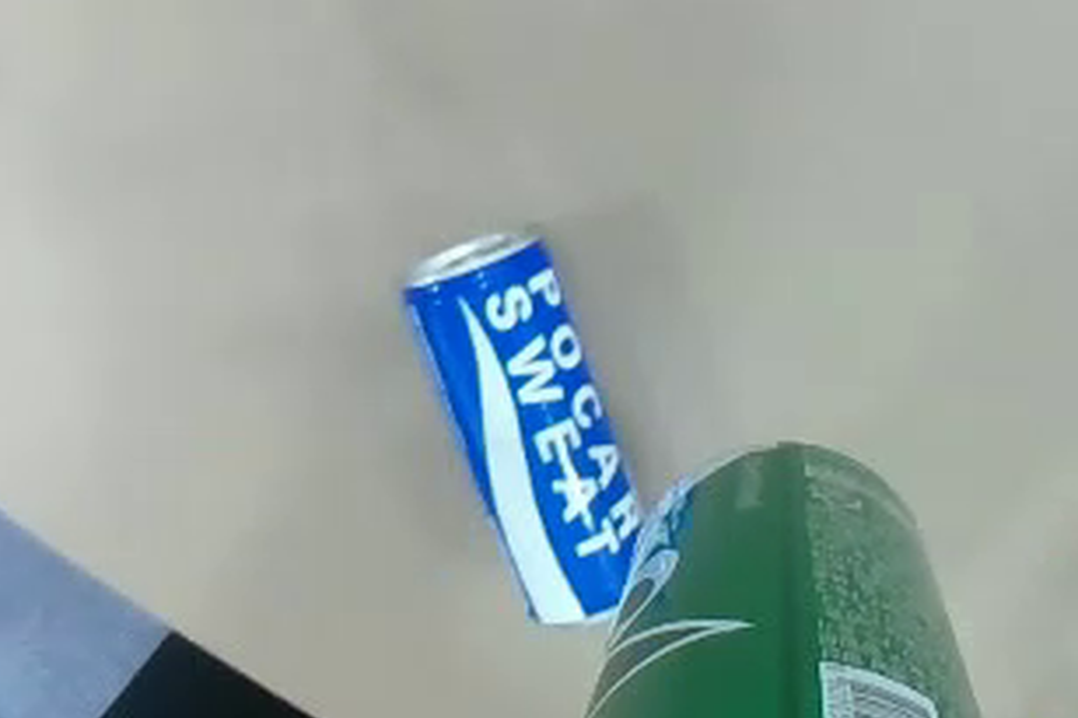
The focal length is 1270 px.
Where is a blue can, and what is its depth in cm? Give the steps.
Position in the image: (488, 302)
Opposite edges: (466, 456), (599, 404)
Size in the image = sqrt((599 - 466)**2 + (456 - 404)**2) = 143 px
True size ~ 4.8 cm
Depth = focal length * true size / size in the image = 1270 * 4.8 / 143 = 42.6 cm
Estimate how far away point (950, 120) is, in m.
0.401
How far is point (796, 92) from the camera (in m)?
0.404
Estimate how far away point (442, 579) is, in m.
0.490
